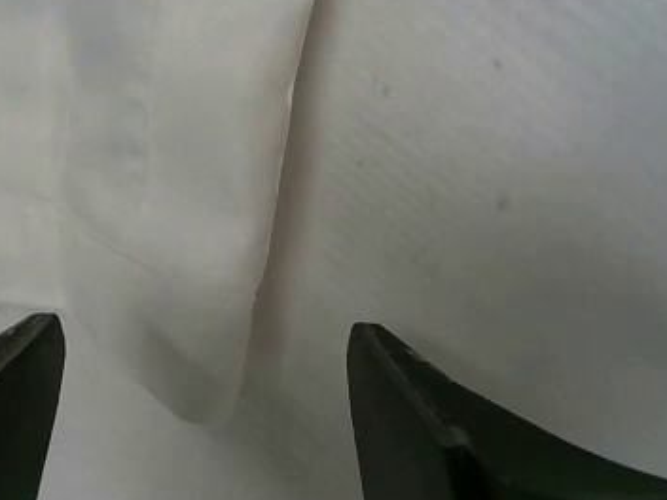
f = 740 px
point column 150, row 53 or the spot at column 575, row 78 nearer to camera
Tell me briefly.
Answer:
the spot at column 575, row 78
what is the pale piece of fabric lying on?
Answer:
a pale, lightly speckled surface
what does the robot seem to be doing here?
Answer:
maybe picking up or folding cloth
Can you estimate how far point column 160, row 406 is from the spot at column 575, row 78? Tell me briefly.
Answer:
Looks like 0.138 m.
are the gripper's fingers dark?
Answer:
yes, they are
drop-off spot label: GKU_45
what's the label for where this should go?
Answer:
it should go to the spot labelled GKU_45.
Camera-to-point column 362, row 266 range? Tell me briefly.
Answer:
Roughly 0.181 m.
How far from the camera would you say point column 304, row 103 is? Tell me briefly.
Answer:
Approximately 0.179 m.
